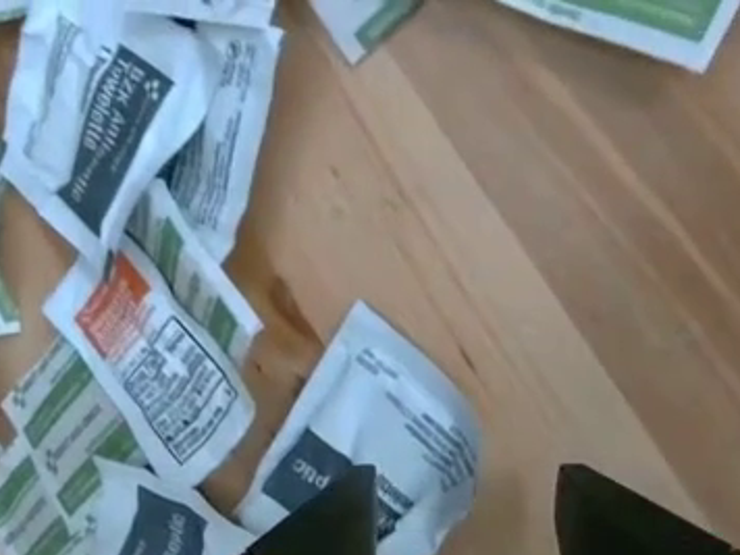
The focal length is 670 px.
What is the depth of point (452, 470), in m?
0.130
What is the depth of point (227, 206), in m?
0.136
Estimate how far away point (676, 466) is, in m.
0.114
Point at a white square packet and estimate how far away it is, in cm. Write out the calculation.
Pixel: (371, 450)
Edge pixels: (286, 419), (461, 520)
Size in the image = sqrt((461 - 286)^2 + (520 - 419)^2) = 202 px
Actual size ≈ 4.2 cm
Distance = focal length * actual size / size in the image = 670 * 4.2 / 202 = 13.9 cm
